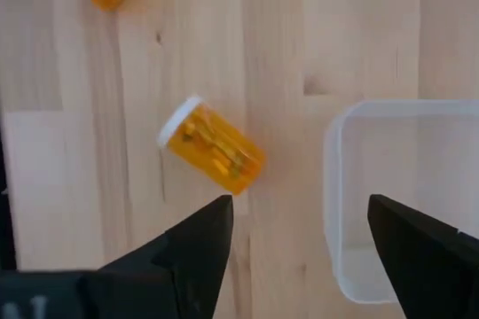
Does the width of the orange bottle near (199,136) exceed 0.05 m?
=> No.
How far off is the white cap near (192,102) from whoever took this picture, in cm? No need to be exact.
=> 19 cm.
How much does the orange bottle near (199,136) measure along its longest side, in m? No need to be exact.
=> 0.07 m.
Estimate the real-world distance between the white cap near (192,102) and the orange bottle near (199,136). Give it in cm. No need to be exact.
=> 2 cm.
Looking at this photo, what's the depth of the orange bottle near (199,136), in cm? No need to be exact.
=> 19 cm.
